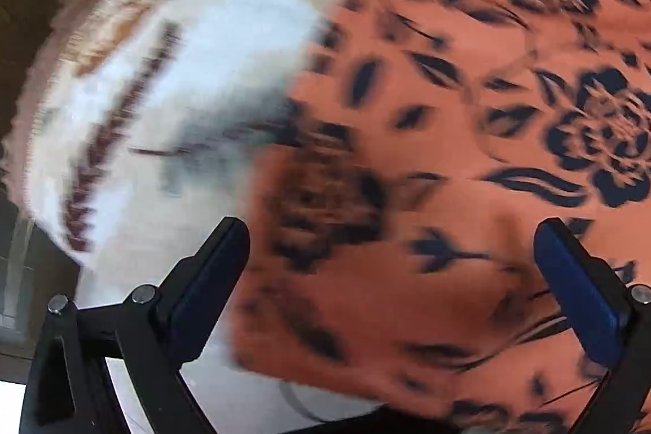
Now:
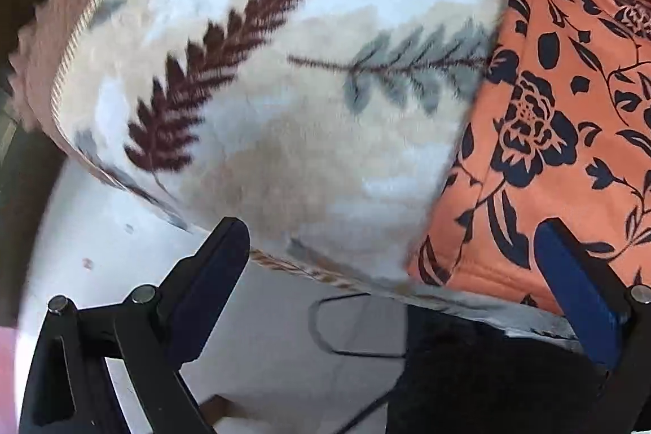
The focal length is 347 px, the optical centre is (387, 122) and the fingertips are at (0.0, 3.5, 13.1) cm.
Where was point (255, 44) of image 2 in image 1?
[114, 138]
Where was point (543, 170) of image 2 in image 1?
[335, 252]
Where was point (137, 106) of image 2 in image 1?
[60, 201]
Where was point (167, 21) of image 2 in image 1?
[73, 125]
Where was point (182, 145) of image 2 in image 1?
[83, 232]
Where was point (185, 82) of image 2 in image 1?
[80, 179]
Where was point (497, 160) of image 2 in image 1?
[275, 243]
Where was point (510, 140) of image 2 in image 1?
[287, 217]
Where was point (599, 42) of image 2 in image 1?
[467, 43]
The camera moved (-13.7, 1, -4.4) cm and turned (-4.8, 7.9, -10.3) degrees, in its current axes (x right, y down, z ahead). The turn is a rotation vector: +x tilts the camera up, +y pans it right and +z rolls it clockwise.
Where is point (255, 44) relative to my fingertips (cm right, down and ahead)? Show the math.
In image 1: (114, 138)
Lens distortion: too large to triangulate
Depth ≈ 21.1 cm
Right of the camera ≈ -8.6 cm
Down from the camera ≈ -5.1 cm
From the fingertips = (right, down, depth) - fingertips = (-8.6, -5.1, 21.1) - (0.0, 3.5, 13.1) = (-8.6, -8.6, 8.0) cm
Between the fingers? no
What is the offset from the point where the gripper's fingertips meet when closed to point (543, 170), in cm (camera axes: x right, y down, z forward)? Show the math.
In image 1: (335, 252)
Lens distortion: large, but it mostly cancels out here
Without the rotation = (335, 252) rotated by (4.8, -7.9, 10.3) degrees = (267, 208)
Parallax in x = 267 - 543 = -276 px
Pixels from centre = 267 - 387 = -120 px
Depth = (focal length · move right - pixels from centre · move ahead) / parallax = (347 · (-13.7) - (-120) · (-4.4)) / (-276) = (-4753.9 - 528) / (-276) = -5281.9 / (-276) = 19.1 cm
Right of the camera ≈ 9.3 cm
Down from the camera ≈ 2.9 cm
From the fingertips = (right, down, depth) - fingertips = (9.3, 2.9, 19.1) - (0.0, 3.5, 13.1) = (9.3, -0.6, 6.0) cm
Between the fingers? no
